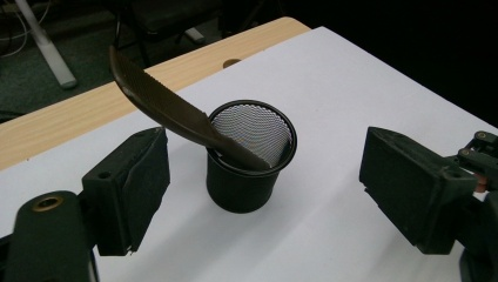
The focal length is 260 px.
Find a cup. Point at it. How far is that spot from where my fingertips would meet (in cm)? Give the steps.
Where the fingertips would meet: pixel (271, 145), depth ≈ 11.2 cm
Cup: pixel (248, 120), depth ≈ 28.1 cm
Forward = object depth − fingertip depth = 28.1 − 11.2 = 16.9 cm
Right of the fingertips ≈ -1.0 cm
Down from the fingertips ≈ -2.5 cm
Total distance = √(forward² + right² + down²) = √(16.9² + (-1.0)² + (-2.5)²) = 17.1 cm
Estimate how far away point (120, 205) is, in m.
0.069
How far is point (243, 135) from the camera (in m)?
0.297
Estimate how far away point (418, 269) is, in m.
0.284
